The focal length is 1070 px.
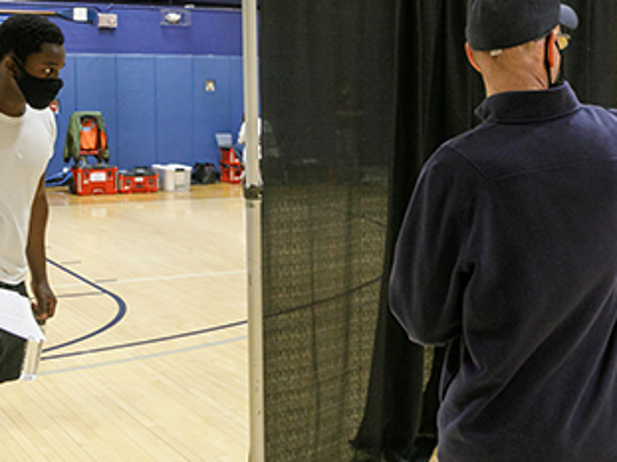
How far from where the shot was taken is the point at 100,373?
607cm

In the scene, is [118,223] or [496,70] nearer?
[496,70]

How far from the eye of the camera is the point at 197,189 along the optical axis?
1658 centimetres

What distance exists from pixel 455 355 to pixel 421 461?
8.88 ft

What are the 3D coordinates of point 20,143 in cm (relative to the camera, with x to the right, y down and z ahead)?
(-89, -27, 328)

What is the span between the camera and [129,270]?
31.1 feet

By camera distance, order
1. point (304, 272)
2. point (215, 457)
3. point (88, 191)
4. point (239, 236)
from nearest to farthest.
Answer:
point (304, 272), point (215, 457), point (239, 236), point (88, 191)

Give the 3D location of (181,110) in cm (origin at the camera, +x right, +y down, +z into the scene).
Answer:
(-203, -193, 1705)

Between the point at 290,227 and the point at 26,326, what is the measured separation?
1120mm

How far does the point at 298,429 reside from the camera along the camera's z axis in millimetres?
4080

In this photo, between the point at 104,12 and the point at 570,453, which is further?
the point at 104,12

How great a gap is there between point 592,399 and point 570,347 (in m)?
0.14

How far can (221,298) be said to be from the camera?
8301 mm

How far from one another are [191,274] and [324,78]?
5.52m

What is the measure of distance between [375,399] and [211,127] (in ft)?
43.5

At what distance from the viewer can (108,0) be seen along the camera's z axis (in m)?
17.9

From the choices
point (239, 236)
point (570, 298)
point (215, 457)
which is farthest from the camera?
point (239, 236)

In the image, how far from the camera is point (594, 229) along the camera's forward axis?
76.3 inches

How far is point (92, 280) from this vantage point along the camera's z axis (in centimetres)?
899

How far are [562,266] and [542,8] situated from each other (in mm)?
463

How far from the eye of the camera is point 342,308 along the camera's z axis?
424cm

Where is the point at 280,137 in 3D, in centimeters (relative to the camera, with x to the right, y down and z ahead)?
(-10, -33, 377)

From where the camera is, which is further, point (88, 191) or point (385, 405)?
point (88, 191)
